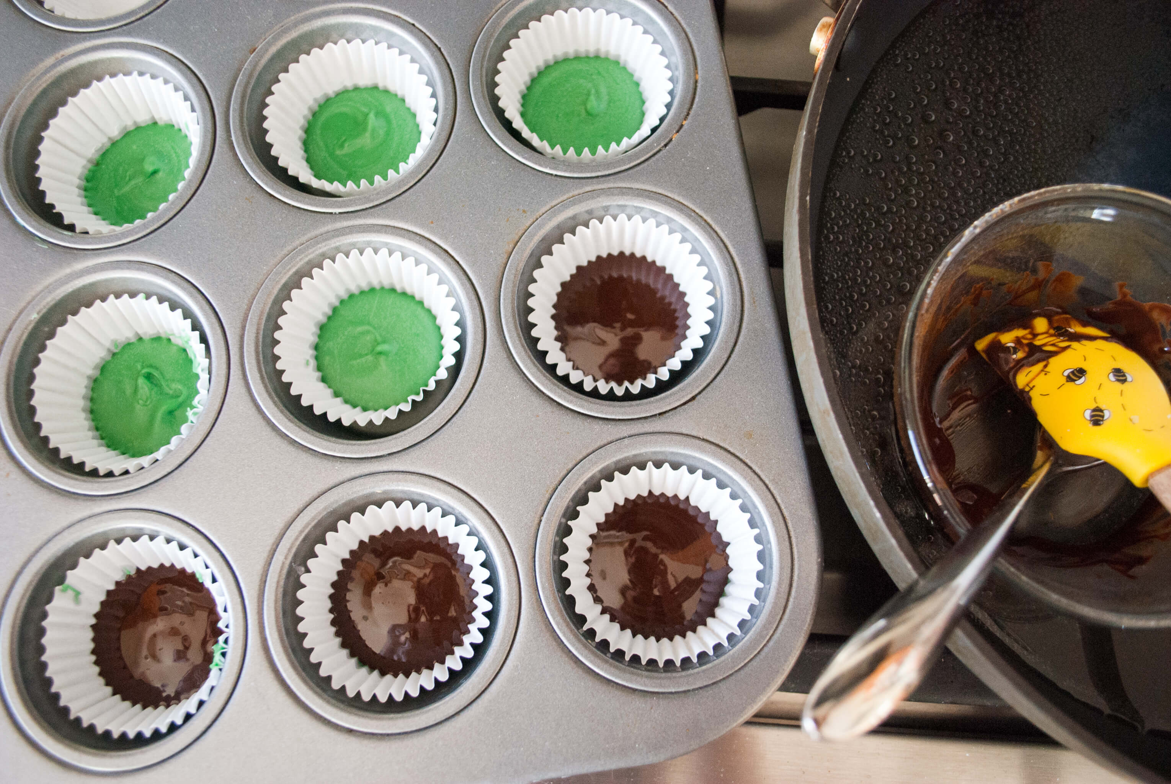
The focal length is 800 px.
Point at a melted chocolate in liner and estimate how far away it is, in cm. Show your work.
Location: (403, 601)
Edges: (356, 656), (451, 543)
Size in the image = √((451 − 356)² + (656 − 543)²) = 148 px
Real size ≈ 4.5 cm
Depth = focal length × real size ÷ size in the image = 800 × 4.5 ÷ 148 = 24.3 cm
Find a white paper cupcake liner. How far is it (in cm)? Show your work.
Location: (725, 526)
Edges: (598, 489), (737, 632)
Size in the image = √((737 − 598)² + (632 − 489)²) = 199 px
Real size ≈ 5.8 cm
Depth = focal length × real size ÷ size in the image = 800 × 5.8 ÷ 199 = 23.3 cm
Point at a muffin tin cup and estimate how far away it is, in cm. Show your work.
Location: (311, 545)
Edges: (332, 721), (446, 484)
Size in the image = √((446 − 332)² + (721 − 484)²) = 263 px
Real size ≈ 7.5 cm
Depth = focal length × real size ÷ size in the image = 800 × 7.5 ÷ 263 = 22.8 cm
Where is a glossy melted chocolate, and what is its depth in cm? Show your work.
Location: (658, 566)
Edges: (631, 499), (685, 633)
Size in the image = √((685 − 631)² + (633 − 499)²) = 144 px
Real size ≈ 4.3 cm
Depth = focal length × real size ÷ size in the image = 800 × 4.3 ÷ 144 = 23.9 cm
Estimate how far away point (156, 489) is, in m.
0.238
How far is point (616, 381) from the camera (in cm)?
25.7
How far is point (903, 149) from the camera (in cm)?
23.5
